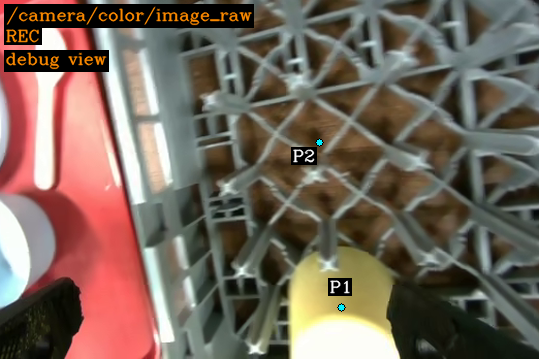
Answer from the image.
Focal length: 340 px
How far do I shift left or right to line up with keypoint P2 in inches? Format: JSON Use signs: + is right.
{"right_in": 3}
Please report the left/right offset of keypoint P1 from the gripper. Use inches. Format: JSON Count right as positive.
{"right_in": 2}
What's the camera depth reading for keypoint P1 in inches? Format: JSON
{"value_in": 7}
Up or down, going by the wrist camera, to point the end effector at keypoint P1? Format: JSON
{"value": "down"}
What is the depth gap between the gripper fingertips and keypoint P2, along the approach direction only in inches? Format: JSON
{"value_in": 7}
